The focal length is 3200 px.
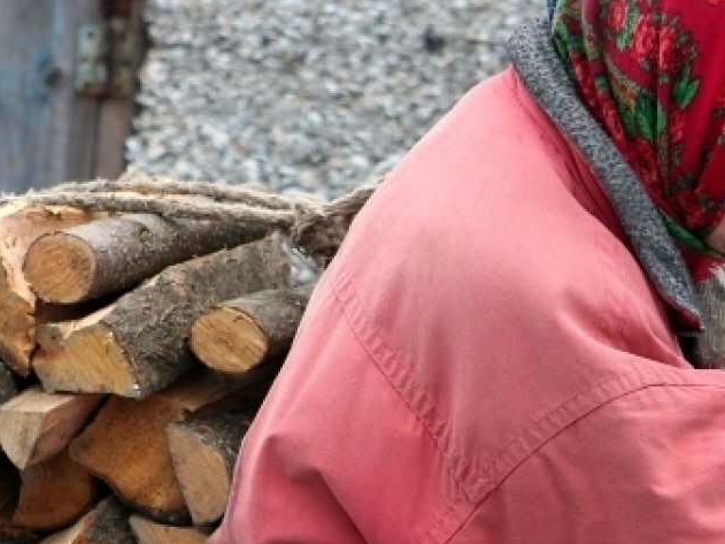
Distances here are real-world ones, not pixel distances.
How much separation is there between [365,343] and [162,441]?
57.0 inches

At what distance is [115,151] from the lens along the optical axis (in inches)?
281

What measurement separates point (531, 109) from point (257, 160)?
353cm

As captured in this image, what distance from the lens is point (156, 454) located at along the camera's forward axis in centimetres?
469

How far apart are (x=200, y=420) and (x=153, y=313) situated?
0.70 ft

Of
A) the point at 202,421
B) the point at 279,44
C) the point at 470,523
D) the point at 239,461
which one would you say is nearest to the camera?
the point at 470,523

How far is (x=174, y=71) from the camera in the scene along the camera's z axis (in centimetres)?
708

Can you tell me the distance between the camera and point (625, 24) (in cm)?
340

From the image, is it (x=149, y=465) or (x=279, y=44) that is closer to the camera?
(x=149, y=465)

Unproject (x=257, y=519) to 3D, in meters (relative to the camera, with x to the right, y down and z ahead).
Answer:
(-0.11, 0.26, 3.41)

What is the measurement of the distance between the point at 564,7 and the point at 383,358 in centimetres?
58

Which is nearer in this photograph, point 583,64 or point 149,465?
point 583,64

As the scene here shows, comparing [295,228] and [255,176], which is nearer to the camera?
[295,228]

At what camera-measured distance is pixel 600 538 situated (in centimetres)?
305

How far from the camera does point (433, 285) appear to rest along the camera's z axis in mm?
3135

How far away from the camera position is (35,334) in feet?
14.9

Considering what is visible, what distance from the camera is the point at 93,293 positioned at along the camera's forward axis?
4.52 meters

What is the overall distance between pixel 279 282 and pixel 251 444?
1.54 m

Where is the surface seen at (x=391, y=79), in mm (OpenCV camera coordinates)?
(62, -416, 6952)

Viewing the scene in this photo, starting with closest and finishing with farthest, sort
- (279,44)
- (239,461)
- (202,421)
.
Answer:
1. (239,461)
2. (202,421)
3. (279,44)

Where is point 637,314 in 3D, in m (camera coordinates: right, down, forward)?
(0.27, 0.04, 3.15)

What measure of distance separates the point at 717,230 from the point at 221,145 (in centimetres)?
358

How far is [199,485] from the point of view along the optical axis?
4.59m
